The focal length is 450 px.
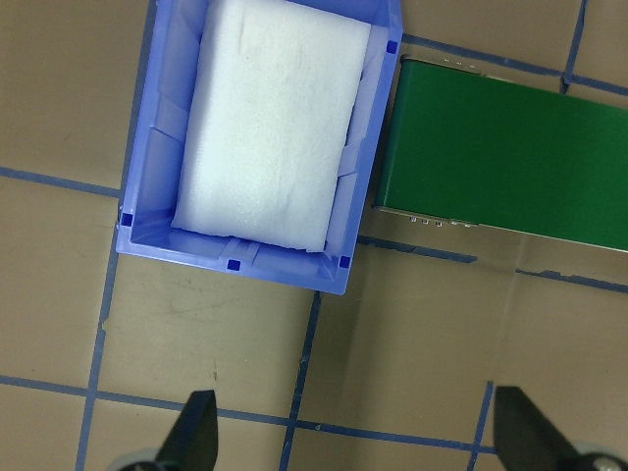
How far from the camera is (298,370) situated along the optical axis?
554 millimetres

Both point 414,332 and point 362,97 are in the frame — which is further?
point 414,332

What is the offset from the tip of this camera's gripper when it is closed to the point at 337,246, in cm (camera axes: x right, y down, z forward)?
(0.7, -4.9, 26.7)

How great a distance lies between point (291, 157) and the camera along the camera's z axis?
19.48 inches

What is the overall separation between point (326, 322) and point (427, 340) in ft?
0.423

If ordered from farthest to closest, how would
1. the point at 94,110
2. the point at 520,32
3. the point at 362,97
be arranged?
the point at 520,32 > the point at 94,110 > the point at 362,97

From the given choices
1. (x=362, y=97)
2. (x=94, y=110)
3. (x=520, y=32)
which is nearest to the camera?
(x=362, y=97)

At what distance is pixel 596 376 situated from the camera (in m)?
0.591

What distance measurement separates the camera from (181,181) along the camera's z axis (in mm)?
486

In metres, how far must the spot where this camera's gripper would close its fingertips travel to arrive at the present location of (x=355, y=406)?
0.434

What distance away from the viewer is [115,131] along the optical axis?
1.661ft

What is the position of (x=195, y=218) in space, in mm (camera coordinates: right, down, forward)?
(-130, -20, 491)

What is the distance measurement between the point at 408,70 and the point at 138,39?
0.294 metres

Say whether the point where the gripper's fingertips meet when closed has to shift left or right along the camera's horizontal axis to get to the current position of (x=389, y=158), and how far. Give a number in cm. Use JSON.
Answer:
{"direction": "right", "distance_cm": 6.2}

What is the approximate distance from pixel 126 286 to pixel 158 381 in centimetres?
12.0

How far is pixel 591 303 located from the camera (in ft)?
1.901

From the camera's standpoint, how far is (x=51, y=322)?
52.2 centimetres

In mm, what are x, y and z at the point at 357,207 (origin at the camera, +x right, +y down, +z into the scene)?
(36, -26, 400)

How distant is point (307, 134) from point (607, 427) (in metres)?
0.549

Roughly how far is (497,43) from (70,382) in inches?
25.13

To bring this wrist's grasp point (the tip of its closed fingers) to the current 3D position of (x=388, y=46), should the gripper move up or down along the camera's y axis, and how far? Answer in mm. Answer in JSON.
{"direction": "up", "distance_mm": 219}

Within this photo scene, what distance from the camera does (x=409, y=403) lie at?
0.571 m

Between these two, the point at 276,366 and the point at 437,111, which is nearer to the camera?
the point at 437,111

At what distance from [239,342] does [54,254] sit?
23.3cm

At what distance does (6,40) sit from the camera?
486 millimetres

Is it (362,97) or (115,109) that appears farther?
(115,109)

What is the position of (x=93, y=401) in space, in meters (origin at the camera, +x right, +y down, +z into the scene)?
(-0.263, 0.194, 0.537)
